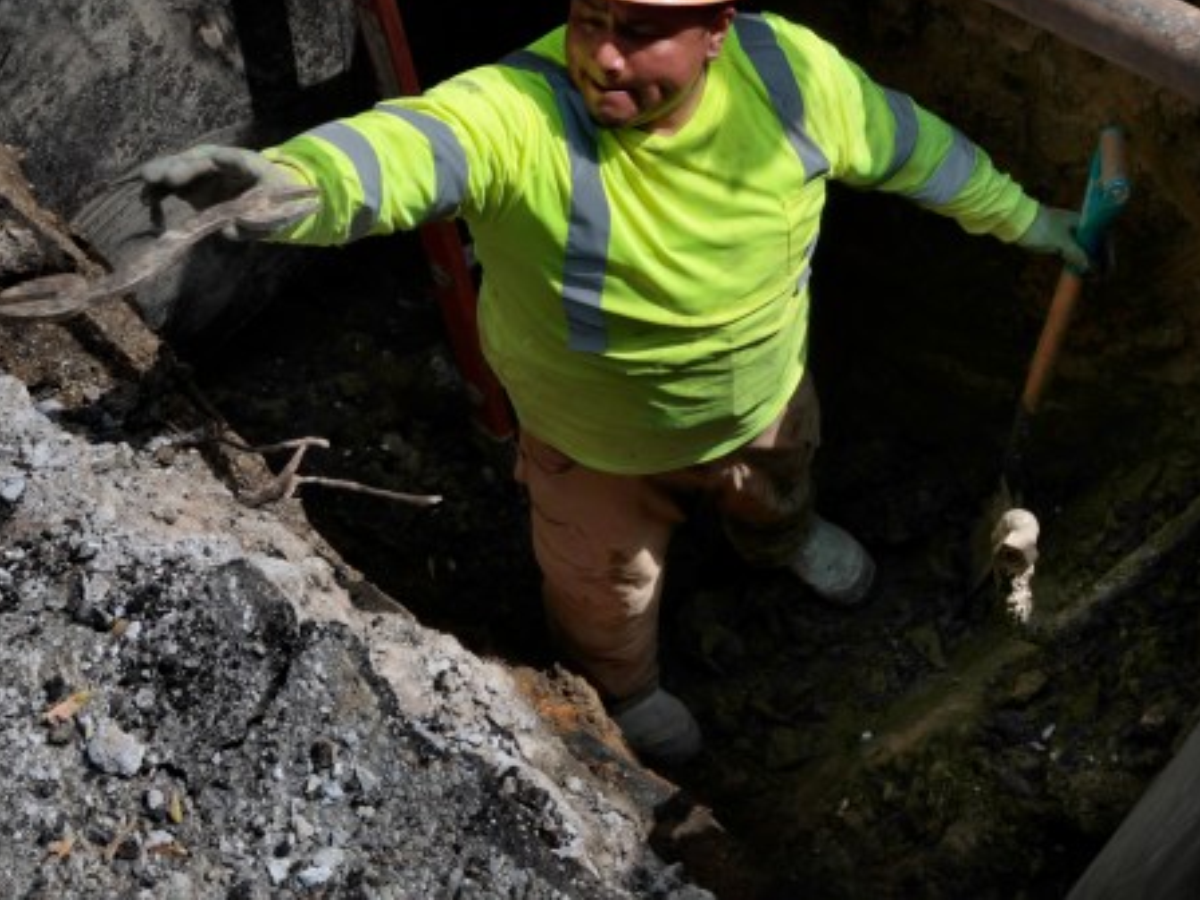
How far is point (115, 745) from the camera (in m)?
2.609
